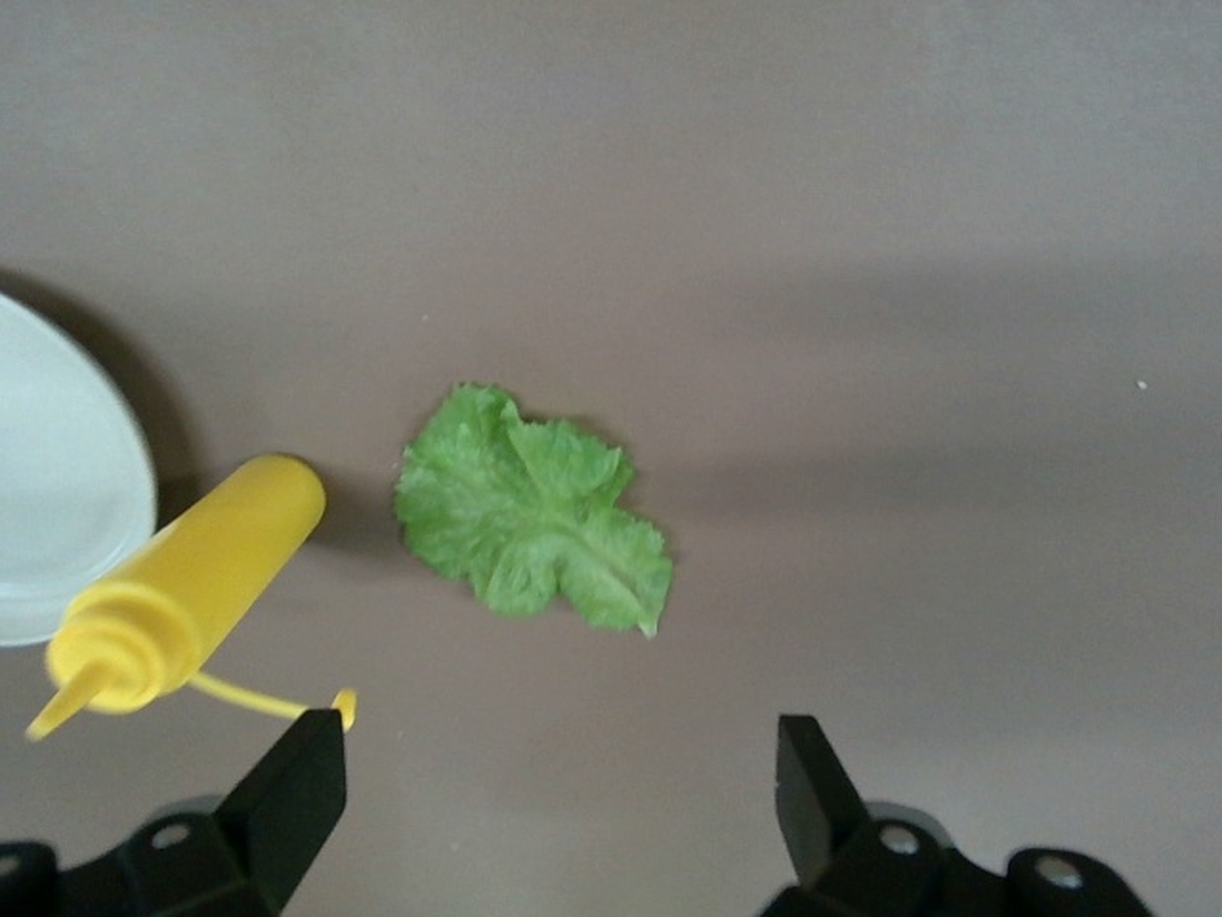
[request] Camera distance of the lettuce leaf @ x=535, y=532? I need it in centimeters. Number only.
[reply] 38.3
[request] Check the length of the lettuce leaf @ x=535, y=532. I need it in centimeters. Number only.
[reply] 15.8
